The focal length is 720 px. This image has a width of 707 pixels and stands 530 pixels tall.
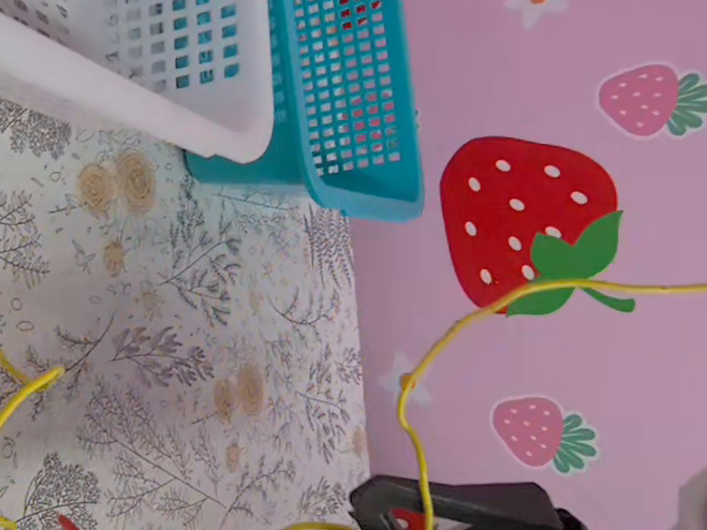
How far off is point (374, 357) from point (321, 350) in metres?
0.171

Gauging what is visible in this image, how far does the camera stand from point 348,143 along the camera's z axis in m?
0.668

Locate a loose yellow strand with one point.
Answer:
(634, 286)

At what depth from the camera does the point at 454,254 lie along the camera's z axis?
2.679ft

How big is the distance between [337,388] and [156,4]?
397mm

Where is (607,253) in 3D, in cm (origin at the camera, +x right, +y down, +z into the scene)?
(23.1, -0.7, 76.4)

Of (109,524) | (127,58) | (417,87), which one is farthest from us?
(417,87)

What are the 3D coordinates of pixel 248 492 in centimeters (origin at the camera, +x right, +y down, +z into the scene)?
(-8.1, 15.7, 51.5)

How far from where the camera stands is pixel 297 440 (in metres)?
0.607

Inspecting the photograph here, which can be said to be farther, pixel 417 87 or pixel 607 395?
pixel 417 87

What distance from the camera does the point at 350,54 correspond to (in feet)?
2.201

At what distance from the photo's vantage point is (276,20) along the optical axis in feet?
1.413

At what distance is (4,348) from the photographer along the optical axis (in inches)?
12.56

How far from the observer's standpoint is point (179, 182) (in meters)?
0.485

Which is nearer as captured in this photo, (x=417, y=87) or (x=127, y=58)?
(x=127, y=58)

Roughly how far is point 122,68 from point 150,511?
0.804ft

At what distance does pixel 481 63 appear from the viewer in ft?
2.729

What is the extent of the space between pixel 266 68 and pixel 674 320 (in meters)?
0.503
